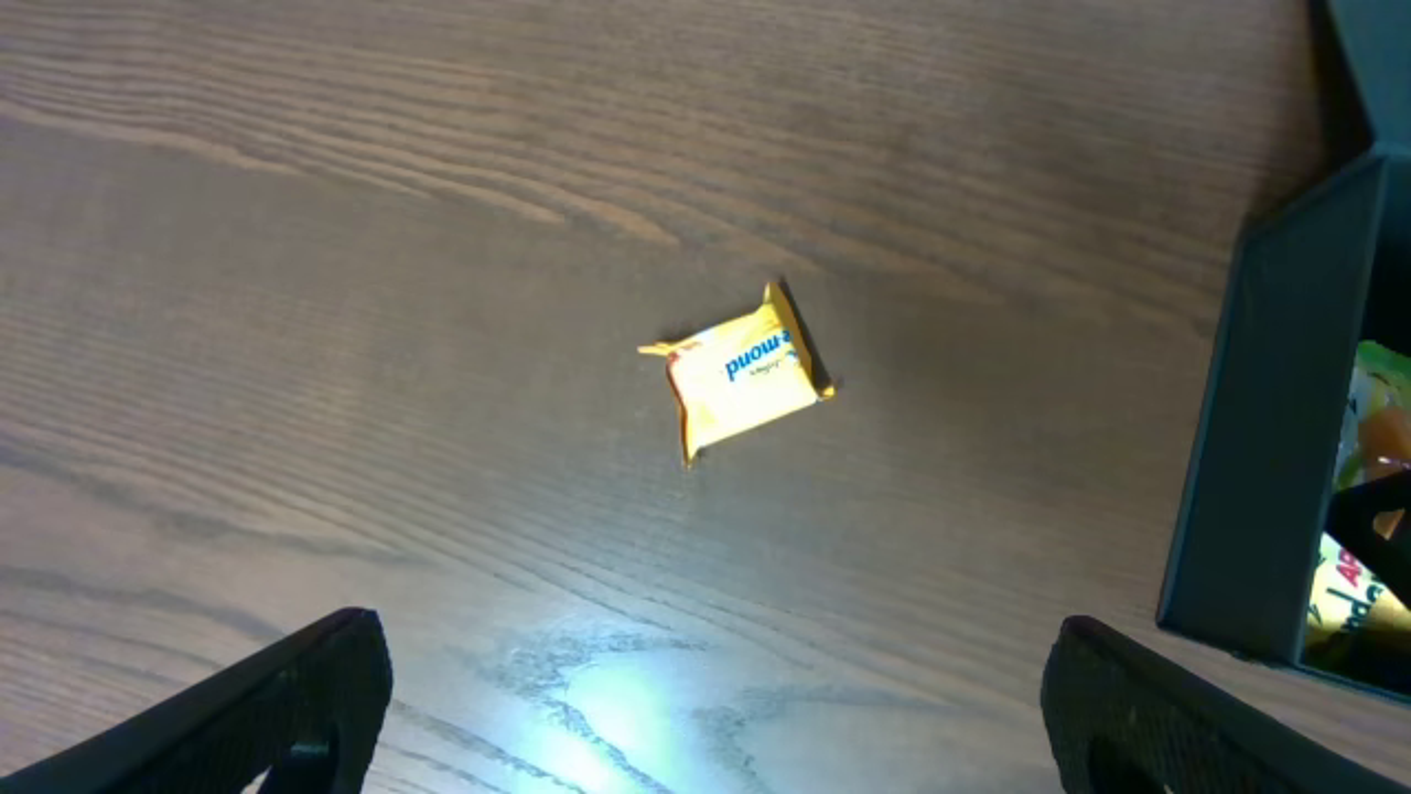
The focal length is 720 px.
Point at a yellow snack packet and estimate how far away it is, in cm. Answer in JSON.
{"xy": [741, 365], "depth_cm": 31.6}
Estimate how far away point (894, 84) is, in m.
0.359
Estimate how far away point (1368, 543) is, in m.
0.227
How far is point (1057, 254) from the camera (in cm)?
33.5
